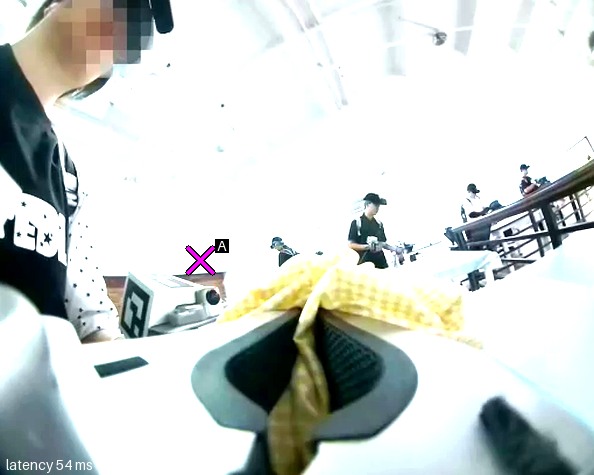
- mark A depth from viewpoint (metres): 2.87
